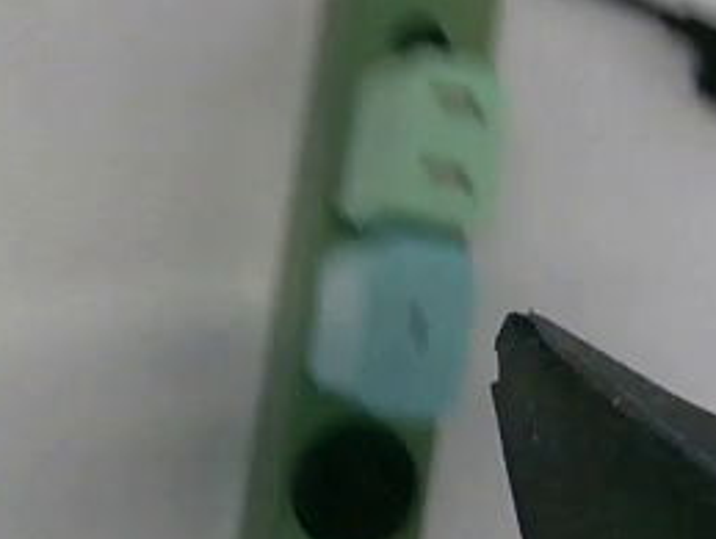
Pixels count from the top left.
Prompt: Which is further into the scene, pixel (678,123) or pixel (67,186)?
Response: pixel (678,123)

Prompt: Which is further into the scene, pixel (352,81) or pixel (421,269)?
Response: pixel (352,81)

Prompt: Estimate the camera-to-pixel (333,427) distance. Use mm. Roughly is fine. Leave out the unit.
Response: 300

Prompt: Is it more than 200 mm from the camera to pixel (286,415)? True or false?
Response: True.

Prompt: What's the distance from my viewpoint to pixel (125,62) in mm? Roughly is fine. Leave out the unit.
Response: 308

